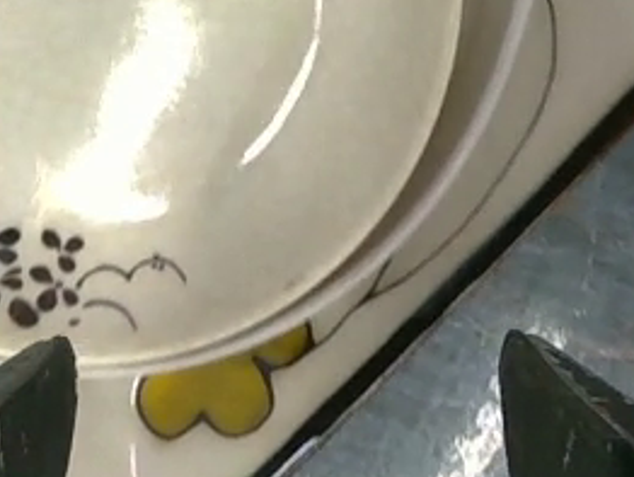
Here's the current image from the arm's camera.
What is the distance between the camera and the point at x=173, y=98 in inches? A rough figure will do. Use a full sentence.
From the viewpoint of this photo, the point at x=173, y=98 is 8 inches away.
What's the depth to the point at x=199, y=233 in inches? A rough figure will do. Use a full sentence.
The camera's distance to the point at x=199, y=233 comes out to 8 inches.
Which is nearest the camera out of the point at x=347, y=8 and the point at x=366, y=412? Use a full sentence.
Of the two, the point at x=347, y=8 and the point at x=366, y=412, the one nearest the camera is the point at x=347, y=8.
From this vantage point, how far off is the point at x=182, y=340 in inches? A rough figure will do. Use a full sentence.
In this image, the depth of the point at x=182, y=340 is roughly 8 inches.
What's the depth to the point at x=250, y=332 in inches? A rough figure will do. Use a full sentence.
From the viewpoint of this photo, the point at x=250, y=332 is 8 inches away.
